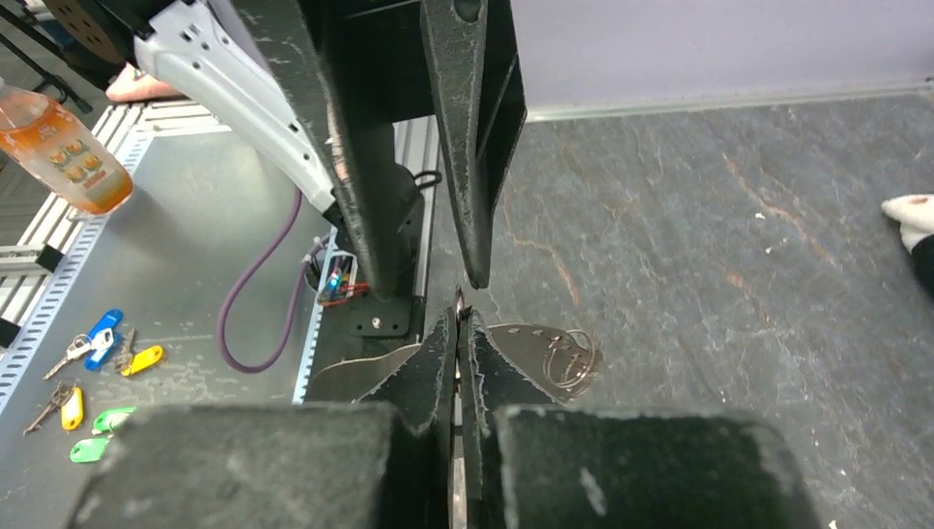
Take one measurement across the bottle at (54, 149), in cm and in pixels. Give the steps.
Actual size ≈ 8.6 cm
Endpoints: (33, 175), (78, 120)
Size in pixels = √((78 − 33)² + (175 − 120)²) = 71 px
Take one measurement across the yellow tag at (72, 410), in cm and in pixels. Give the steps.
Actual size ≈ 3.7 cm
Endpoints: (72, 393), (72, 429)
Size in pixels = 429 − 393 = 36 px
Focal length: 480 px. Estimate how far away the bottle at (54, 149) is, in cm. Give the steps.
Distance from the camera = focal length × actual size ÷ size in pixels = 480 × 8.6 ÷ 71 = 58.1 cm
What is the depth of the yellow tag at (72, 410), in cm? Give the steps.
Distance from the camera = focal length × actual size ÷ size in pixels = 480 × 3.7 ÷ 36 = 49.3 cm
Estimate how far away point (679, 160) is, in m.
0.598
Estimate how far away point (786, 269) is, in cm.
50.2
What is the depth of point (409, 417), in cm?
7.0
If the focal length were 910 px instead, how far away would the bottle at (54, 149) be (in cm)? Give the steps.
Distance from the camera = focal length × actual size ÷ size in pixels = 910 × 8.6 ÷ 71 = 110.2 cm
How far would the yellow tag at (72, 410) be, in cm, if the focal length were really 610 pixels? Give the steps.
Distance from the camera = focal length × actual size ÷ size in pixels = 610 × 3.7 ÷ 36 = 62.7 cm
